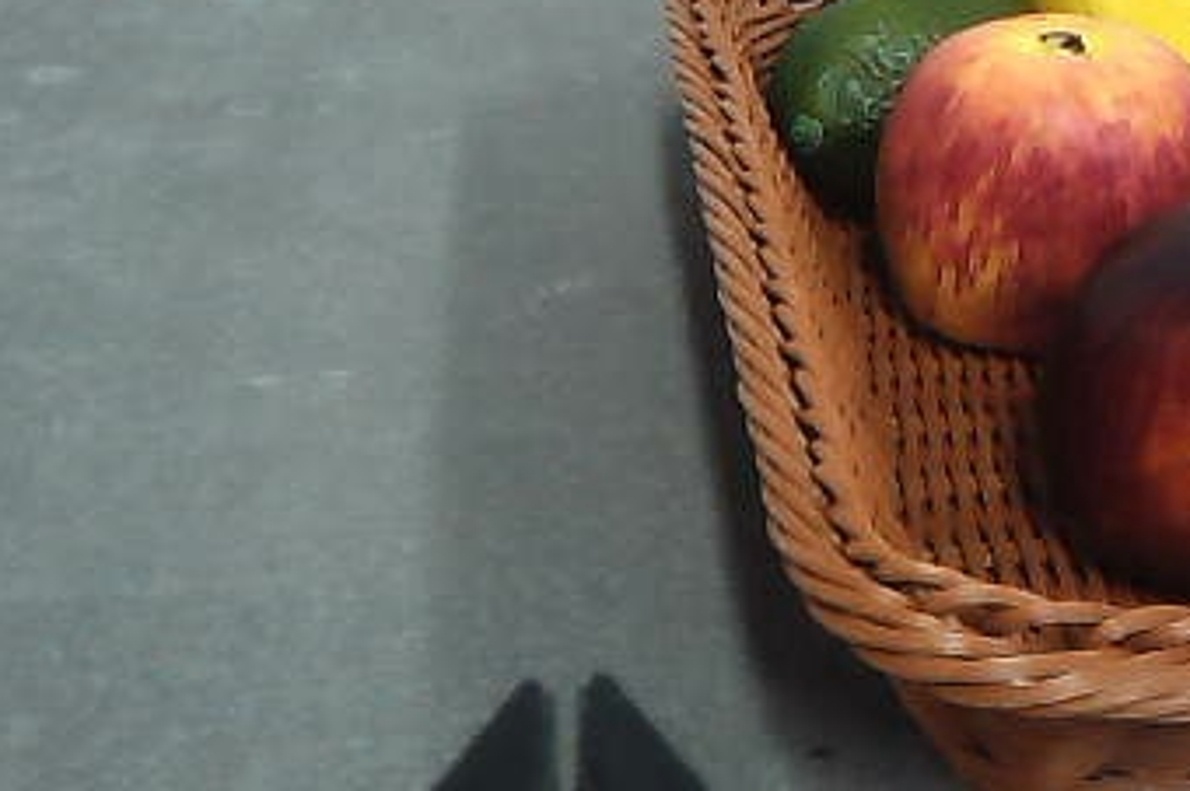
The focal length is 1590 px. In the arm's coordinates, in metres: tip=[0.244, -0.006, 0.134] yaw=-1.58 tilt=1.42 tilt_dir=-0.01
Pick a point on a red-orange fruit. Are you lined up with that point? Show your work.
Red-orange fruit: at (1041, 173)
Going straight down, the gripper lands: below the image
Gap right in the image: about 0.093 m
Gap up in the image: about 0.203 m
Image right, in the arm's axes = (cos(yaw), sin(yaw)) = (cos(-1.58), sin(-1.58)) = (-0.009, -1.000)
Image up, in the arm's axes = (-sin(yaw), cos(yaw)) = (1.000, -0.009)
Move = gap right * image right + gap up * image up = 0.093 * (-0.009, -1.000) + 0.203 * (1.000, -0.009) = (0.202, -0.095) m
Goal = tip + move = (0.244, -0.006) + (0.202, -0.095) = (0.446, -0.101) m
Distance to move = sqrt(0.202^2 + (-0.095)^2) = 0.223 m
Lined up (within 0.02 m)? 0.223 >= 0.02, so no
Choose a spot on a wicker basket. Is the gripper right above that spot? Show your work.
Wicker basket: at (824, 453)
Going straight down, the gripper lands: below the image
Gap right in the image: about 0.037 m
Gap up in the image: about 0.111 m
Image right, in the arm's axes = (cos(yaw), sin(yaw)) = (cos(-1.58), sin(-1.58)) = (-0.009, -1.000)
Image up, in the arm's axes = (-sin(yaw), cos(yaw)) = (1.000, -0.009)
Move = gap right * image right + gap up * image up = 0.037 * (-0.009, -1.000) + 0.111 * (1.000, -0.009) = (0.111, -0.038) m
Goal = tip + move = (0.244, -0.006) + (0.111, -0.038) = (0.355, -0.044) m
Distance to move = sqrt(0.111^2 + (-0.038)^2) = 0.117 m
Lined up (within 0.02 m)? 0.117 >= 0.02, so no
